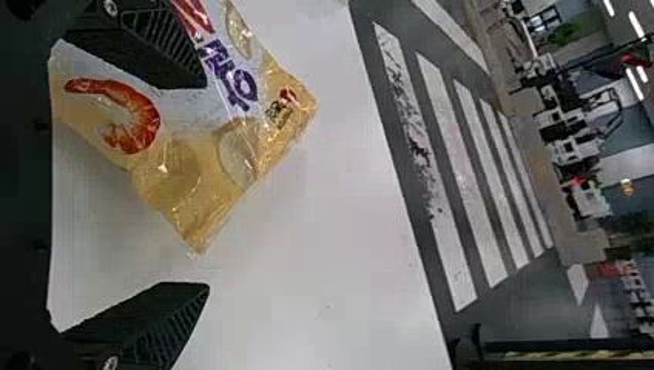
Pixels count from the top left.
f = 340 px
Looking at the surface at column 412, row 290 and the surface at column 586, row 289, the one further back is the surface at column 586, row 289.
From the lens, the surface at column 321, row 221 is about 37.1 cm away.
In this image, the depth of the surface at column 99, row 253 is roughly 21.6 cm.
